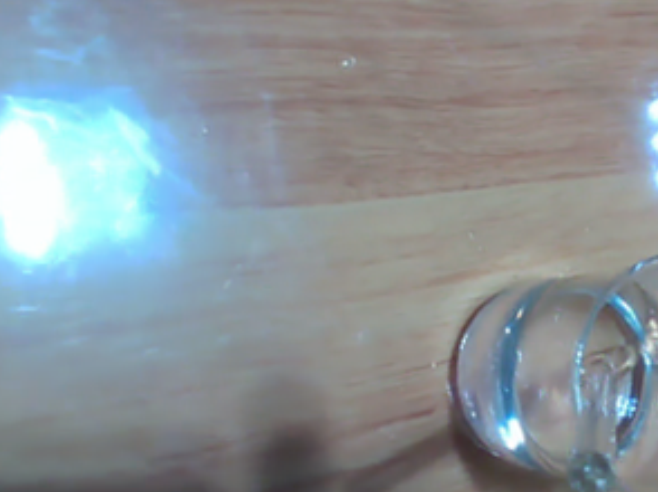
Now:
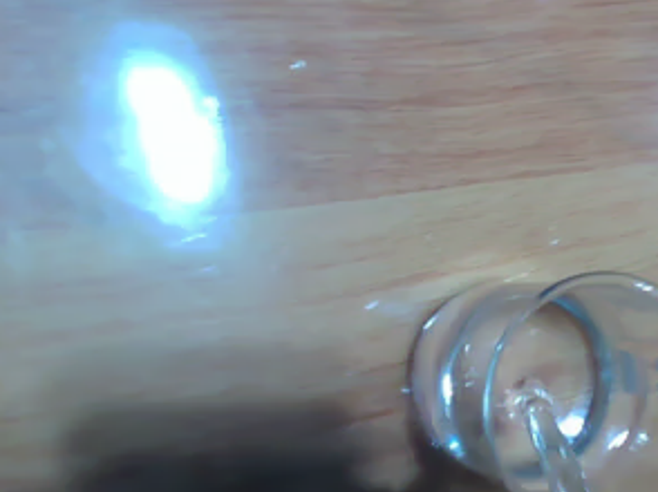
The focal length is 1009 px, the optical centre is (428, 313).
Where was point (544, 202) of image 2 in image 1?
[579, 204]
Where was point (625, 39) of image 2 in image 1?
[653, 48]
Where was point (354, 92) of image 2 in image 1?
[401, 90]
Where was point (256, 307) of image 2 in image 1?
[304, 303]
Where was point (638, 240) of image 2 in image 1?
out of view
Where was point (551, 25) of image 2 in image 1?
[585, 32]
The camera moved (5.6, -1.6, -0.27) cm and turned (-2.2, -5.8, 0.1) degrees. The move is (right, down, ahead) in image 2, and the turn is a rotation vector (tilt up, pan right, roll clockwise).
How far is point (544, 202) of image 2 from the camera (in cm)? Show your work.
Match in image 1: (579, 204)
Lens distortion: small
Corrected for the turn = (579, 204) rotated by (2.2, 5.8, -0.1) degrees = (686, 162)
Disparity in x = 686 - 544 = 142 px
Pixels from centre = 686 - 428 = 258 px
Depth = (focal length * move right - pixels from centre * move ahead) / disparity = (1009 * 5.6 - 258 * (-0.27)) / 142 = (5650.4 - (-69.66)) / 142 = 5720.06 / 142 = 40.3 cm
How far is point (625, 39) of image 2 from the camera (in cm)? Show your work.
Match in image 1: (653, 48)
Lens distortion: small
Corrected for the turn = (653, 48) rotated by (2.2, 5.8, -0.1) degrees = (766, -3)
Disparity in x = 766 - 625 = 141 px
Pixels from centre = 766 - 428 = 338 px
Depth = (focal length * move right - pixels from centre * move ahead) / disparity = (1009 * 5.6 - 338 * (-0.27)) / 141 = (5650.4 - (-91.26)) / 141 = 5741.66 / 141 = 40.7 cm
